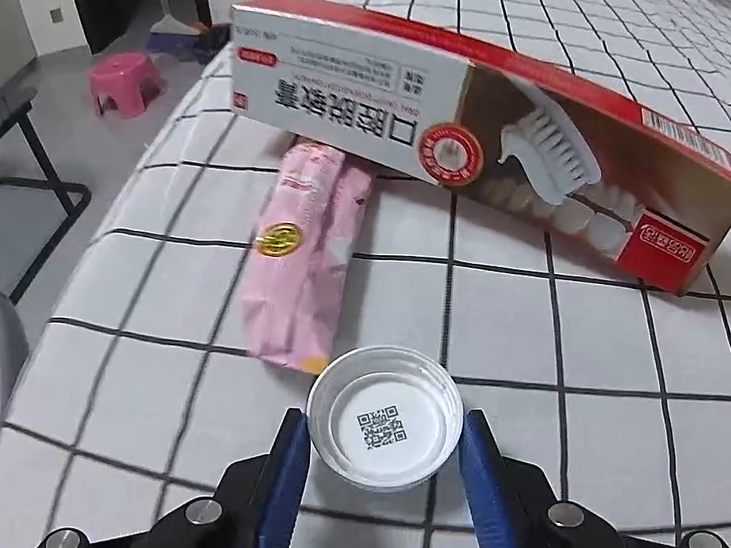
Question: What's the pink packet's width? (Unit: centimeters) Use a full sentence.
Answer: The true width of the pink packet is 3.3 cm.

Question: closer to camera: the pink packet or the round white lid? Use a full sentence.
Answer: Between the pink packet and the round white lid, the one closer to the camera is the round white lid.

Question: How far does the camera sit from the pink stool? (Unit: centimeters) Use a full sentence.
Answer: From where the picture was taken, the pink stool is about 150.7 cm away.

